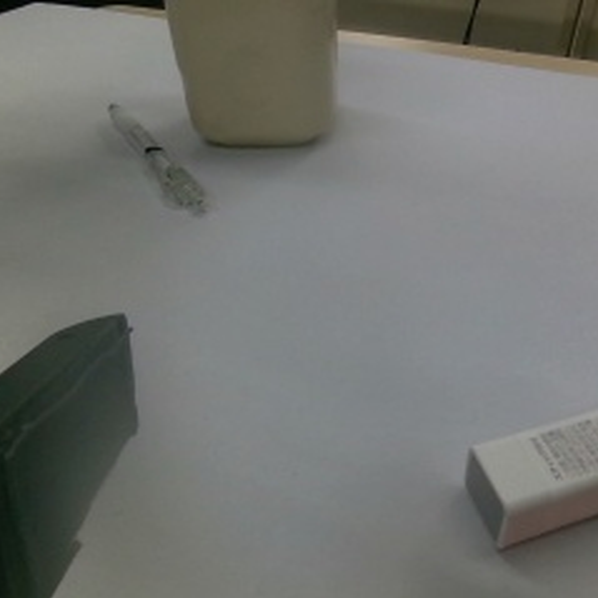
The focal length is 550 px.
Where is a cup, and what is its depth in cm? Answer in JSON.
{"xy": [256, 76], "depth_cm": 27.6}
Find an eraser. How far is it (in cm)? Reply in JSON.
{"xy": [561, 471], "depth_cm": 12.8}
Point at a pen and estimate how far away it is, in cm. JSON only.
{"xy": [156, 156], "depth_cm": 29.1}
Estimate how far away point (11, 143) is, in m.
0.324
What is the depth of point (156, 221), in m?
0.254
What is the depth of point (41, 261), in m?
0.233
